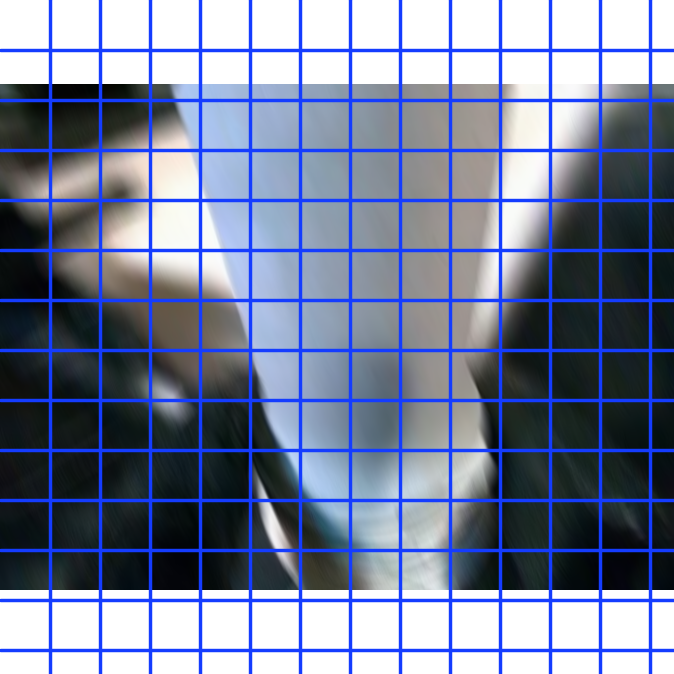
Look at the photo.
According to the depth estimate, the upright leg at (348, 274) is 2.0 in from the camera.
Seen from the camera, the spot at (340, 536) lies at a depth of 2.9 in.
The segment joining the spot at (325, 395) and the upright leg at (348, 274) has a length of 0.8 in.
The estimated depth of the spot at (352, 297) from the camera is 2.1 in.
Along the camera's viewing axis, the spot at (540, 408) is 2.8 in out.
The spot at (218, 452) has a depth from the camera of 2.6 in.
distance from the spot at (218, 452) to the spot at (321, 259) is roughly 1.4 in
